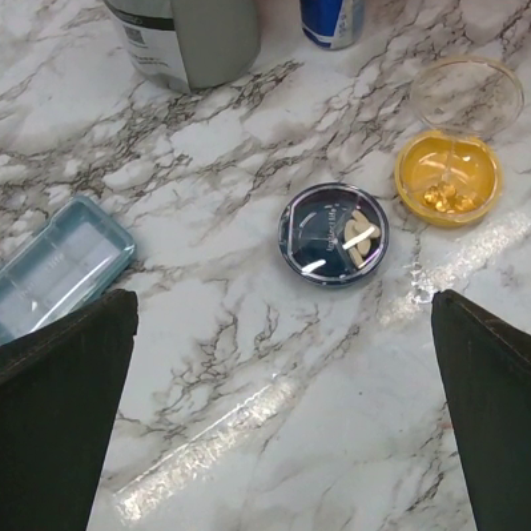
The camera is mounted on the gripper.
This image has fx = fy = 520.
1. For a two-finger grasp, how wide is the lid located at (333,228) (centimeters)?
About 7.2 centimeters
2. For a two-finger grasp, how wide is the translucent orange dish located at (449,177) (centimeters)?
About 7.2 centimeters
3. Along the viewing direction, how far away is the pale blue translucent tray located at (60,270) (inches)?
About 14.3 inches
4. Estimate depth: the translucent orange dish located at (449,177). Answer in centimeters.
About 37.4 centimeters
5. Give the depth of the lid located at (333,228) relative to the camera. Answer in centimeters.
About 35.7 centimeters
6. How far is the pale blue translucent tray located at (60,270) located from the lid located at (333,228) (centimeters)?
About 19.3 centimeters
